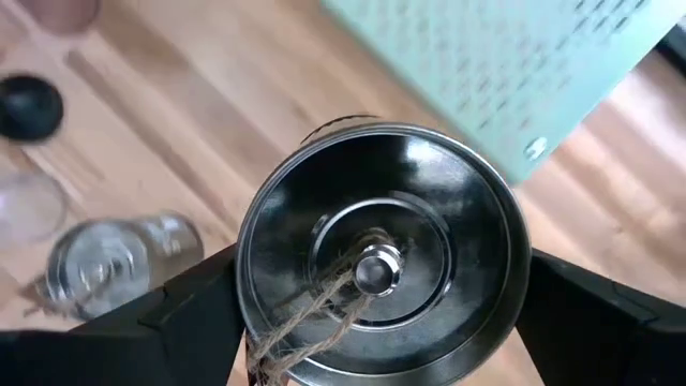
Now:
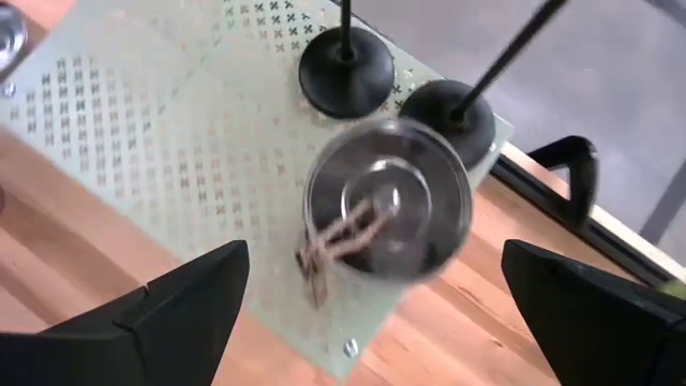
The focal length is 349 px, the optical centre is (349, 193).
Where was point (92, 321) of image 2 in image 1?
on the gripper
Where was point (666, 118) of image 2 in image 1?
out of view
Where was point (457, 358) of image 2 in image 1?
[571, 238]
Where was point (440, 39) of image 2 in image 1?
out of view
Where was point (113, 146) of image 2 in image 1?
out of view
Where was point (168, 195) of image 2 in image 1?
out of view
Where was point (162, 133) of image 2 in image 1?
out of view
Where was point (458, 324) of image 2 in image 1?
[578, 203]
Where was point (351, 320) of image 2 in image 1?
[539, 118]
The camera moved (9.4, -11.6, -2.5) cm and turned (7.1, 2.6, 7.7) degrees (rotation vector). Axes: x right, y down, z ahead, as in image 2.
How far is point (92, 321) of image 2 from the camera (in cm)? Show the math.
In image 1: it moves with the camera, so can't triangulate
Depth ~ 5.9 cm
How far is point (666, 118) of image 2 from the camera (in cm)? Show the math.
In image 1: out of view, so can't triangulate
Depth ~ 116.3 cm
